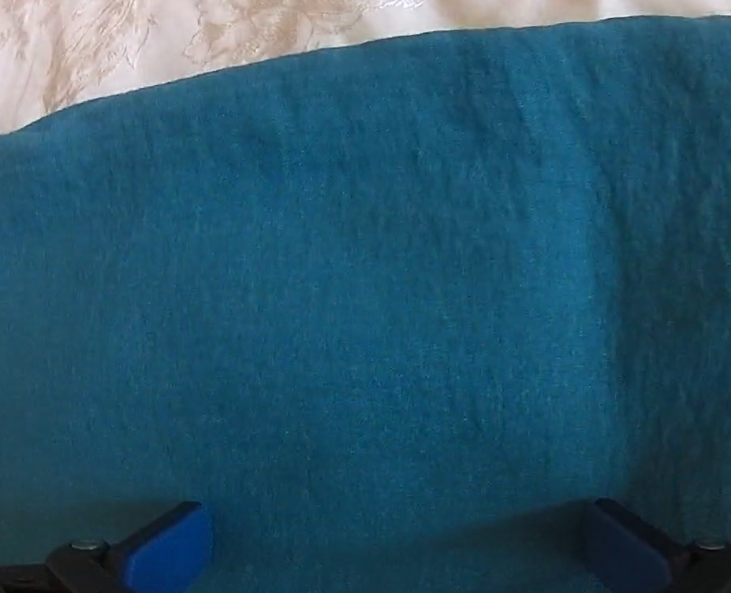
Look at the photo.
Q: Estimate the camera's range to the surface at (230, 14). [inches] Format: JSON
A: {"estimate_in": 7}
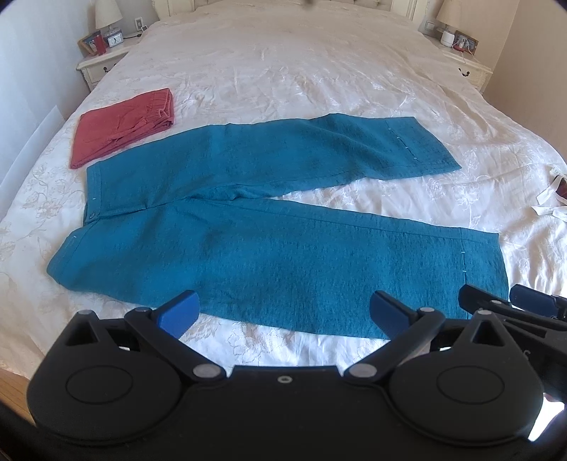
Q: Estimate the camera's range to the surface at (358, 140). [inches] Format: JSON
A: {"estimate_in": 22}
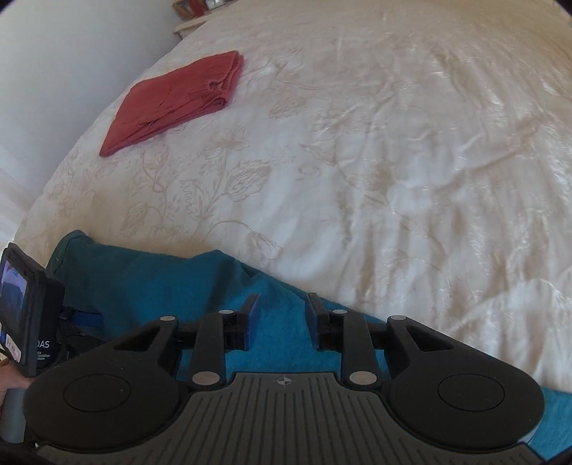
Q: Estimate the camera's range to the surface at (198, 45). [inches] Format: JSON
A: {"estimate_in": 24}
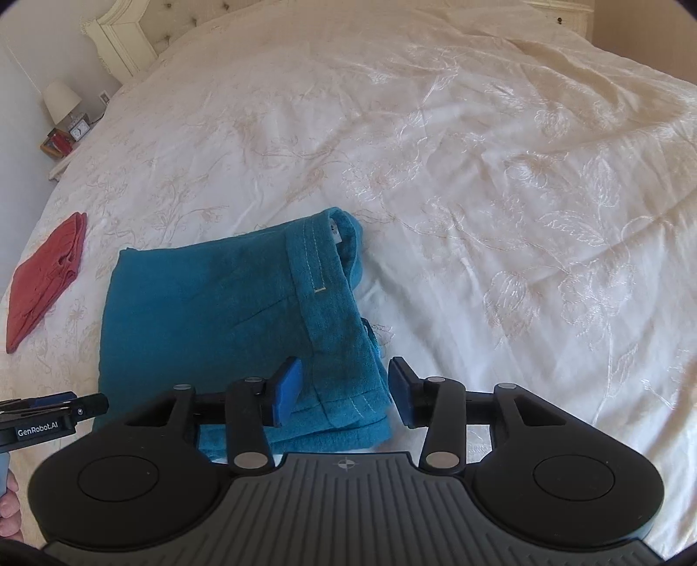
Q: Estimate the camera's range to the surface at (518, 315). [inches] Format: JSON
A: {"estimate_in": 9}
